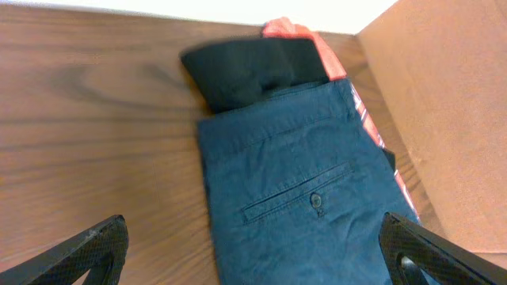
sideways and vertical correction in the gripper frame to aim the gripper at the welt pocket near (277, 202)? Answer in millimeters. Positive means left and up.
[-23, -77]
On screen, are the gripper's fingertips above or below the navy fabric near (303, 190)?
below
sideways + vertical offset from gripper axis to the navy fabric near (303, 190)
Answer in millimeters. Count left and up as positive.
[-49, -74]
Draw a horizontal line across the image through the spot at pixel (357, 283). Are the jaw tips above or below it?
above
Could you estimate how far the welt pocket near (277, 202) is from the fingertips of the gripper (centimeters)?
14.4
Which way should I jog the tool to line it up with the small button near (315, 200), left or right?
right
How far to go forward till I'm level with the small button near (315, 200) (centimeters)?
13.0
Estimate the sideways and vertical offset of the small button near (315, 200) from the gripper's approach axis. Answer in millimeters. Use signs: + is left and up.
[-61, -83]
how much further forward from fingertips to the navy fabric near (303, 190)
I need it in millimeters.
133
